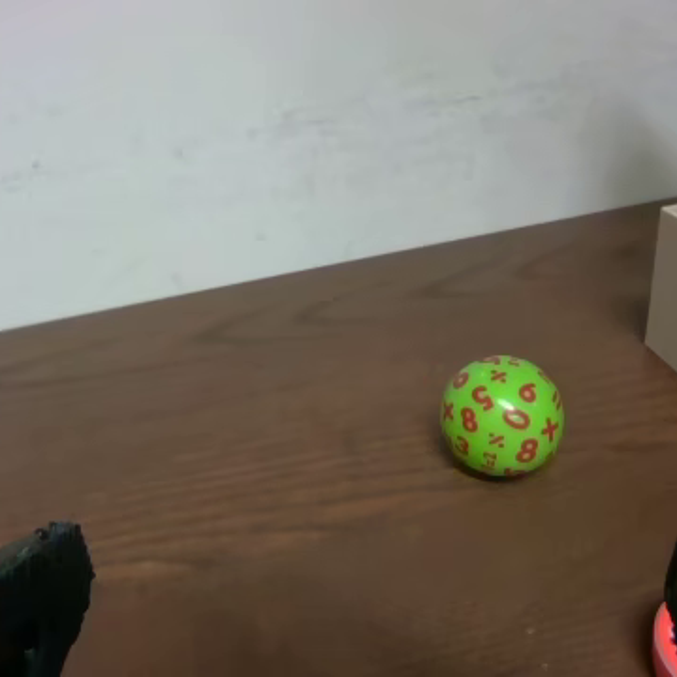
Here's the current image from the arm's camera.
Input: fingertips to the green ball, forward component along the tool axis only?
A) 12.1 cm
B) 19.0 cm
C) 29.9 cm
D) 46.8 cm
Output: B) 19.0 cm
Input: sideways offset the green ball vs gripper
A) right: 6.9 cm
B) left: 6.9 cm
Output: A) right: 6.9 cm
